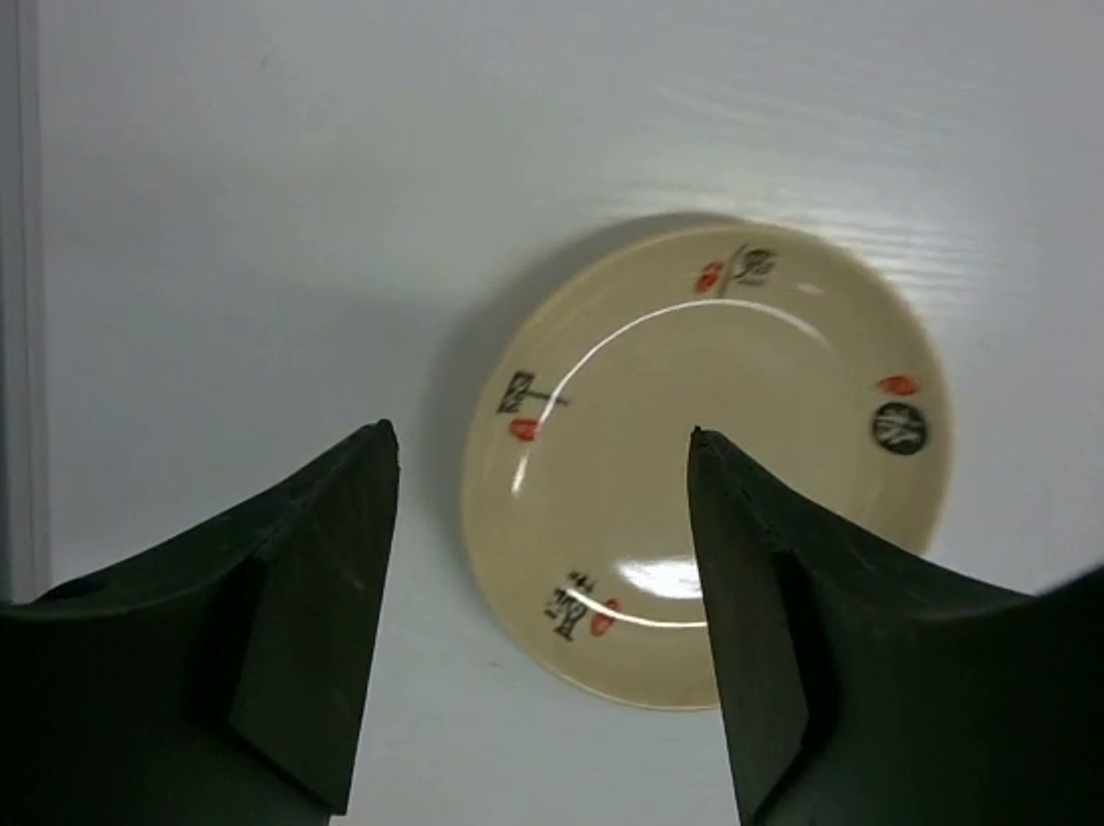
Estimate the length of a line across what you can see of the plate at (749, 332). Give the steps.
Real size ≈ 15.4 cm
Edge pixels: (491, 604), (902, 300)
Apparent size = √((902 - 491)² + (604 - 300)²) = 511 px
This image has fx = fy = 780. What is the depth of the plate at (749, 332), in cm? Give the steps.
Depth = focal length × real size / apparent size = 780 × 15.4 / 511 = 23.5 cm
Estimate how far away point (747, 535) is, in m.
0.10
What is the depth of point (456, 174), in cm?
21.4
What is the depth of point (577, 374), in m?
0.23
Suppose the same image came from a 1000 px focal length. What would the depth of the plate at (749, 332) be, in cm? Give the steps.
Depth = focal length × real size / apparent size = 1000 × 15.4 / 511 = 30.1 cm
